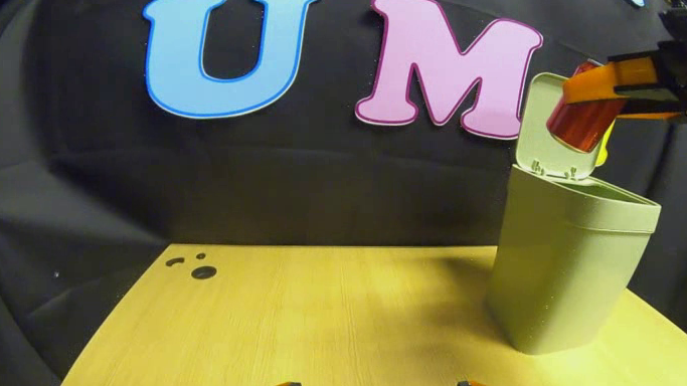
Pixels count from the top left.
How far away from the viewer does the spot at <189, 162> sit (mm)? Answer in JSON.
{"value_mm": 598}
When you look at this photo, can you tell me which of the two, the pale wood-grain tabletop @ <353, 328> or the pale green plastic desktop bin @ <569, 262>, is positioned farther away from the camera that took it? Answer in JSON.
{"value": "pale wood-grain tabletop"}
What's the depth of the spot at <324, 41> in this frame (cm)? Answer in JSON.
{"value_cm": 52.3}
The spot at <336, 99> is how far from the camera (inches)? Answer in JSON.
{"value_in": 22.5}
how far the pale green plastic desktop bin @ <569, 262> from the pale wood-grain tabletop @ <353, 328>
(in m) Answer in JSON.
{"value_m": 0.339}
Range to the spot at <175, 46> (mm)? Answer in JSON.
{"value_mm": 483}
